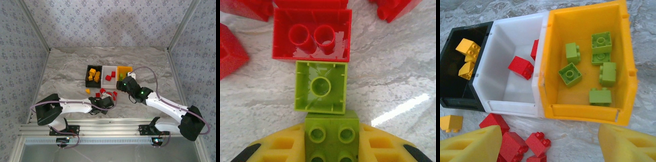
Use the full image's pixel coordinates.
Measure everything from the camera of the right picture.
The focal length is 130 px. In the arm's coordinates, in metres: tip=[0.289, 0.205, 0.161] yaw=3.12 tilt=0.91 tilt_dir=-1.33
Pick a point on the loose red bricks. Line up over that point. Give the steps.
Loose red bricks: pixel (512, 145)
Going straight down, the gripper lands at: (578, 136)
Error right in the picture ≈ -0.101 m
Error up in the picture ≈ -0.013 m
Picture right, in the arm's axes = (cos(yaw), sin(yaw)) = (cos(3.12), sin(3.12)) = (-1.000, 0.022)
Picture up, in the arm's axes = (-sin(yaw), cos(yaw)) = (-0.022, -1.000)
Move = error right * picture right + error up * picture up = -0.101 * (-1.000, 0.022) + (-0.013) * (-0.022, -1.000) = (0.101, 0.011) m
Goal = tip + move = (0.289, 0.205) + (0.101, 0.011) = (0.390, 0.216) m
Distance to move = sqrt(0.101^2 + 0.011^2) = 0.102 m
Lined up before moving (within 0.02 m)? 0.102 >= 0.02, so no
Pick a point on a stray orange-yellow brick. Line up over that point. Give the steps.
Stray orange-yellow brick: pixel (451, 122)
Going straight down, the gripper lands at: (578, 136)
Error right in the picture ≈ -0.254 m
Error up in the picture ≈ 0.032 m
Picture right, in the arm's axes = (cos(yaw), sin(yaw)) = (cos(3.12), sin(3.12)) = (-1.000, 0.022)
Picture up, in the arm's axes = (-sin(yaw), cos(yaw)) = (-0.022, -1.000)
Move = error right * picture right + error up * picture up = -0.254 * (-1.000, 0.022) + 0.032 * (-0.022, -1.000) = (0.253, -0.038) m
Goal = tip + move = (0.289, 0.205) + (0.253, -0.038) = (0.542, 0.167) m
Distance to move = sqrt(0.253^2 + (-0.038)^2) = 0.256 m
Lined up before moving (within 0.02 m)? 0.256 >= 0.02, so no
